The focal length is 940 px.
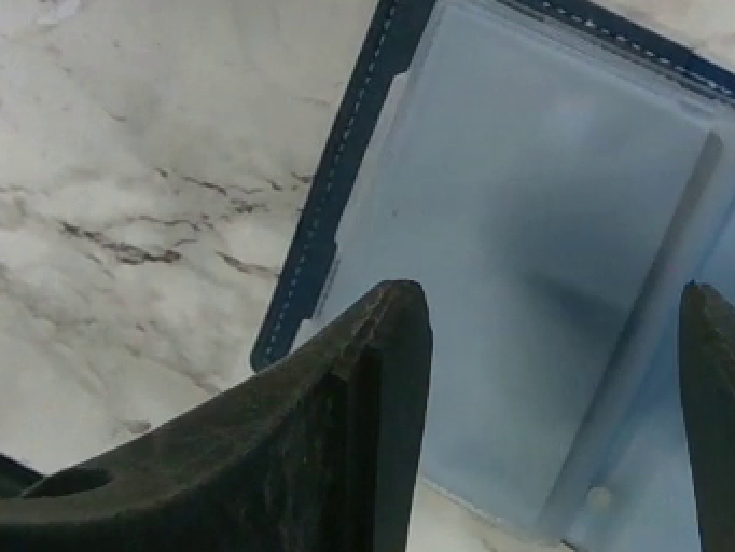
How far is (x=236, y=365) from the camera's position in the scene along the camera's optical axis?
0.732ft

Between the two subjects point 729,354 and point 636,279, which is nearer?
point 729,354

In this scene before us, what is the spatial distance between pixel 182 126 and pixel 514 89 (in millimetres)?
78

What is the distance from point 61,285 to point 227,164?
55mm

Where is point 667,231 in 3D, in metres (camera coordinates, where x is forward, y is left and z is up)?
(0.160, -0.053, 0.007)

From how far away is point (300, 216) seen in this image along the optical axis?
0.657ft

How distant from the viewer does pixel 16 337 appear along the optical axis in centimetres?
24.8

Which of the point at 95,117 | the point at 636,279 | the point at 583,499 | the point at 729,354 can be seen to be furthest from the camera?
the point at 95,117

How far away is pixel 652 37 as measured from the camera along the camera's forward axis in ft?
0.518

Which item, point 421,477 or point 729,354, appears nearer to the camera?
point 729,354

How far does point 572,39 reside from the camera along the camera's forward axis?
0.159 m

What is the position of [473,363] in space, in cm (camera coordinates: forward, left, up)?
(18.6, -2.1, -1.7)

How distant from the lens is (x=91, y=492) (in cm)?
7.8

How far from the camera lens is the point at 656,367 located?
17.1 cm

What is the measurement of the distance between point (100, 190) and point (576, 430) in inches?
4.63

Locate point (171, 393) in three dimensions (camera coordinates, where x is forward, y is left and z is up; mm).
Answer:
(233, 43, -26)

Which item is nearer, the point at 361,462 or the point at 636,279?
the point at 361,462

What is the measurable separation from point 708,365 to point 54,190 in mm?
166

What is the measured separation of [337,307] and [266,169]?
3.3cm

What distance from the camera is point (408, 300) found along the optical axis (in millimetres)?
138

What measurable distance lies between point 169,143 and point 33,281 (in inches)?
2.08

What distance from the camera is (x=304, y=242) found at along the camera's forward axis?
0.661 ft

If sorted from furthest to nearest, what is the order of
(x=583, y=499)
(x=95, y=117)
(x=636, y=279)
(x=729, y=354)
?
(x=95, y=117) → (x=583, y=499) → (x=636, y=279) → (x=729, y=354)
